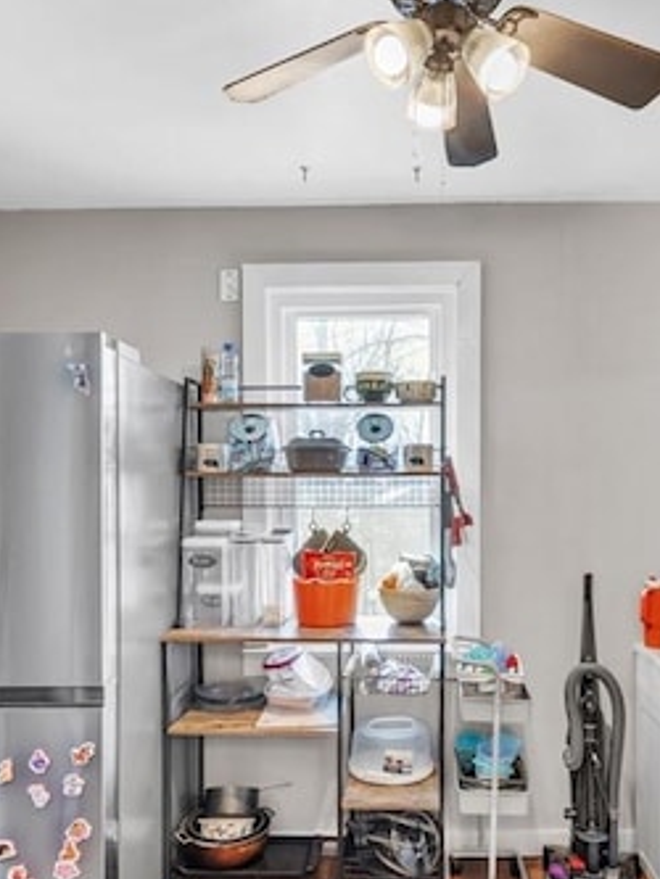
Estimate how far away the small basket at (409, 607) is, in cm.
299.0
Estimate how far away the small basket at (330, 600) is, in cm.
294.3
